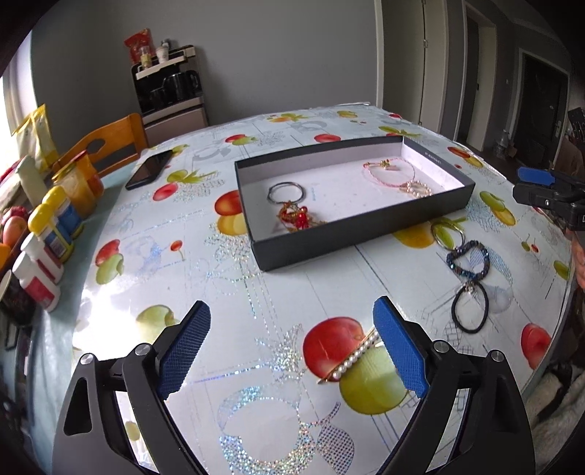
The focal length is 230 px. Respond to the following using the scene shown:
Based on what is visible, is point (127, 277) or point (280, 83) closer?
point (127, 277)

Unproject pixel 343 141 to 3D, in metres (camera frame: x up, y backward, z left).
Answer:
(0.155, -0.318, -0.078)

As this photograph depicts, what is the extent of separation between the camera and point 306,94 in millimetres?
1304

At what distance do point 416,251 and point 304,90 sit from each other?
1.492 metres

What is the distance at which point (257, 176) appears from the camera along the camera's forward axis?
0.316 metres

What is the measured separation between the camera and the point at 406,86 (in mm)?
1661

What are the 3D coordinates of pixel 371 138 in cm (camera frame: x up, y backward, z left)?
(16.9, -32.6, -12.8)

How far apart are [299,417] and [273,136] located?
0.499 meters

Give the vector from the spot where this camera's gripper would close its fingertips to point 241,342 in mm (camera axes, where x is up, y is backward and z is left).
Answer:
(-45, -31, 40)

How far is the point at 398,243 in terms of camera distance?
0.219m

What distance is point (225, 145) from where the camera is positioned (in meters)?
0.459

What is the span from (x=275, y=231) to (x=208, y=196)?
139 mm

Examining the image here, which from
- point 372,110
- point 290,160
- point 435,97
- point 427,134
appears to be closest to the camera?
point 290,160

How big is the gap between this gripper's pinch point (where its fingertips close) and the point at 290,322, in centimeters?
5.1

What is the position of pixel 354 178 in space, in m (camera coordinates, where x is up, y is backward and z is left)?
(0.090, -0.306, -0.087)

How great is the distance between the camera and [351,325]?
0.164m

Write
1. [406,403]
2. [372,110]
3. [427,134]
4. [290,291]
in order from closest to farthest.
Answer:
[406,403], [290,291], [427,134], [372,110]

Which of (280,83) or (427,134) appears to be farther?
(280,83)

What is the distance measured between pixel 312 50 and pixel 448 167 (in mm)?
1424

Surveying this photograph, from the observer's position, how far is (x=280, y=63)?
3.620 feet

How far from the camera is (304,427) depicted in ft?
0.368

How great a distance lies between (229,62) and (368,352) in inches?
59.85

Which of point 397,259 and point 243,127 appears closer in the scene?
point 397,259

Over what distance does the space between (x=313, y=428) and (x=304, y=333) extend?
76mm

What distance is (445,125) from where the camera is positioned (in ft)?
5.899

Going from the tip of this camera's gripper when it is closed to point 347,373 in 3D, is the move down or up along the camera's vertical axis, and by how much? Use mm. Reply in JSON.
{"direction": "down", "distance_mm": 59}

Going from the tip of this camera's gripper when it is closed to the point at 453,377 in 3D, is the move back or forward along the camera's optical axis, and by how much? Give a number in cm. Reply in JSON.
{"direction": "back", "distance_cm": 8.2}
